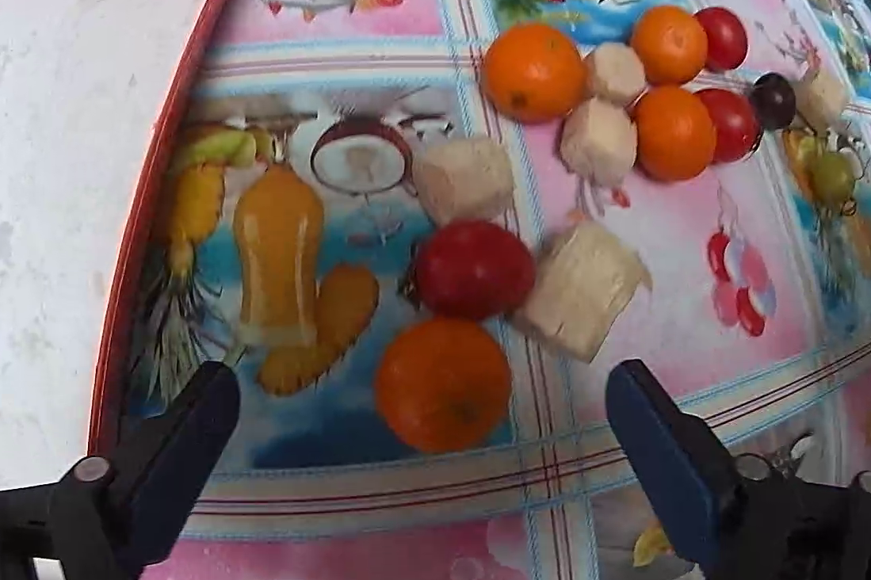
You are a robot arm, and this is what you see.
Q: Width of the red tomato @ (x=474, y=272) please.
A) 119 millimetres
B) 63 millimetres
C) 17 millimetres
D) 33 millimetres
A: D
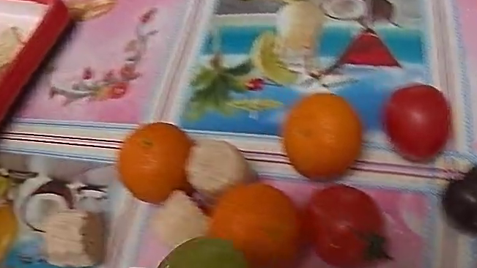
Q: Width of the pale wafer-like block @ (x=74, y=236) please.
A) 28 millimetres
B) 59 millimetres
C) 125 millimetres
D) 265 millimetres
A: A
